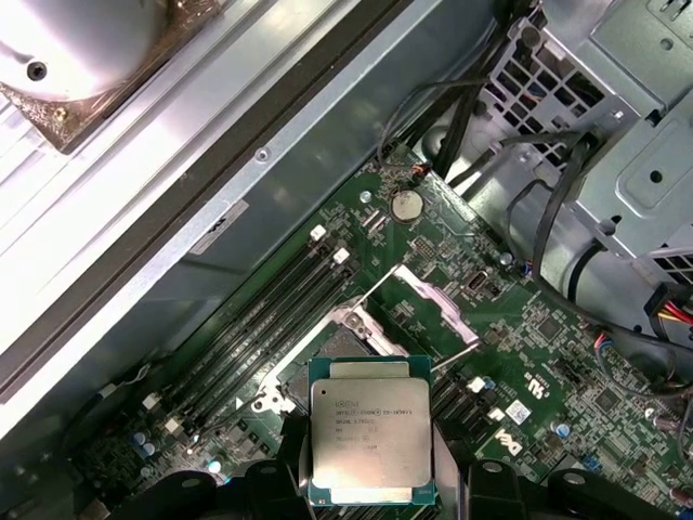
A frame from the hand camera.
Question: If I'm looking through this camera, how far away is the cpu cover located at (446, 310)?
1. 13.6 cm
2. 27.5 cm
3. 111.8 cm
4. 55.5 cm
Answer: 2

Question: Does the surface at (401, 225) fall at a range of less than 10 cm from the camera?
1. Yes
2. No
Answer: 2

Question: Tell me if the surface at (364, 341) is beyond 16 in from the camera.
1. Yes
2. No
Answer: 2

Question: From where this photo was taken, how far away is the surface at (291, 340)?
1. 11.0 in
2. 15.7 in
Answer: 1

